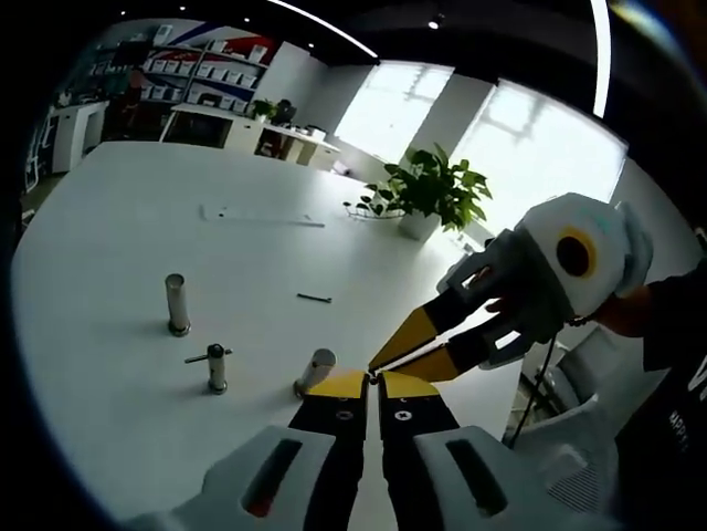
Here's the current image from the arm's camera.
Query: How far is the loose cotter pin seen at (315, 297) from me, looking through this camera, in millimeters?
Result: ~337 mm
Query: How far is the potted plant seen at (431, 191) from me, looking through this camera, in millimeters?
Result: ~744 mm
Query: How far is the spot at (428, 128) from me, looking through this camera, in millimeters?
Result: ~2576 mm
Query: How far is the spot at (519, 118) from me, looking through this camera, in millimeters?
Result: ~1886 mm
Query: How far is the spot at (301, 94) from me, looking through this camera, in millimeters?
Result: ~3938 mm
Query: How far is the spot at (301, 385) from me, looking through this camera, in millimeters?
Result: ~196 mm
